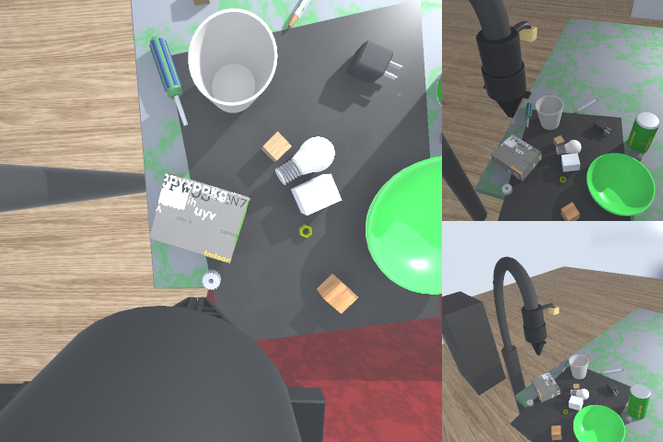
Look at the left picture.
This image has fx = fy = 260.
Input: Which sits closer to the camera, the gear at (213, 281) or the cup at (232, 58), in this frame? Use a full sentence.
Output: In this photo, of the gear at (213, 281) and the cup at (232, 58), the one closer to the camera is the cup.
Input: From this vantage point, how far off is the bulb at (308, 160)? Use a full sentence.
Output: Seen from the camera, the bulb at (308, 160) lies at a depth of 32.3 cm.
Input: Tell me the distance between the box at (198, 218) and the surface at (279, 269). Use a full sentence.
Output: Between the box at (198, 218) and the surface at (279, 269), the distance is 14.7 cm.
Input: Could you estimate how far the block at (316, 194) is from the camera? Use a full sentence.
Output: From the lens, the block at (316, 194) is about 33.6 cm away.
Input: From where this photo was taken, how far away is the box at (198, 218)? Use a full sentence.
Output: From where the picture was taken, the box at (198, 218) is about 34.2 cm away.
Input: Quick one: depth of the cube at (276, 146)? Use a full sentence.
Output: From the lens, the cube at (276, 146) is about 33.6 cm away.
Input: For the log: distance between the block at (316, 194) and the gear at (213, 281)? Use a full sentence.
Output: A string stretched from the block at (316, 194) to the gear at (213, 281) would measure 19.1 cm.
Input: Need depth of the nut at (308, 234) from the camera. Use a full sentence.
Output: Along the camera's viewing axis, the nut at (308, 234) is 37.0 cm out.
